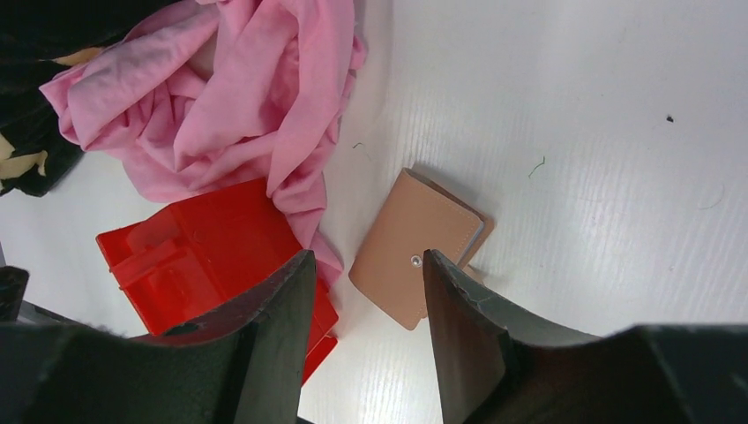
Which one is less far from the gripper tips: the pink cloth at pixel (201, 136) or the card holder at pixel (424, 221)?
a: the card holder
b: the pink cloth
a: the card holder
